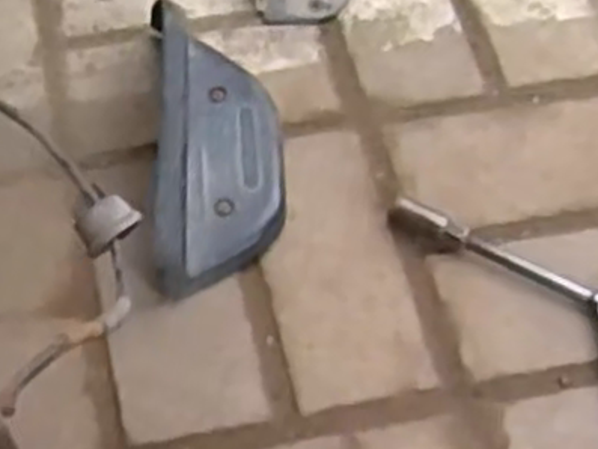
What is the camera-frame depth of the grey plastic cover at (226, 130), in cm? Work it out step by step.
Opposite edges: (175, 3), (173, 299)
Physical span across the line of sight ≈ 18.3 cm
Apparent span = sqrt((175 - 173)^2 + (299 - 3)^2) = 296 px
Focal length ≈ 1080 px
Depth = focal length * physical span / apparent span = 1080 * 18.3 / 296 = 66.8 cm
